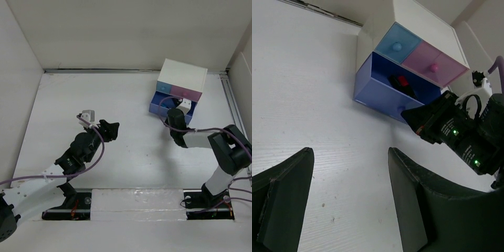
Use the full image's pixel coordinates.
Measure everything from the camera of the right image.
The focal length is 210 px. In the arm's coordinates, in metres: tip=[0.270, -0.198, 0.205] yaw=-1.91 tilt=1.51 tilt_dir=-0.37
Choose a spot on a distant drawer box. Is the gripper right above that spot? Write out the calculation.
Distant drawer box: pixel (414, 52)
Going straight down, the gripper lands at: (285, 209)
Error right in the picture ≈ 0.186 m
Error up in the picture ≈ 0.326 m
Picture right, in the arm's axes = (cos(yaw), sin(yaw)) = (cos(-1.91), sin(-1.91)) = (-0.333, -0.943)
Picture up, in the arm's axes = (-sin(yaw), cos(yaw)) = (0.943, -0.333)
Move = error right * picture right + error up * picture up = 0.186 * (-0.333, -0.943) + 0.326 * (0.943, -0.333) = (0.245, -0.284) m
New position = tip + move = (0.270, -0.198) + (0.245, -0.284) = (0.515, -0.482) m
Length of the move = sqrt(0.245^2 + (-0.284)^2) = 0.375 m
Lined up (within 0.02 m)? 0.375 >= 0.02, so no
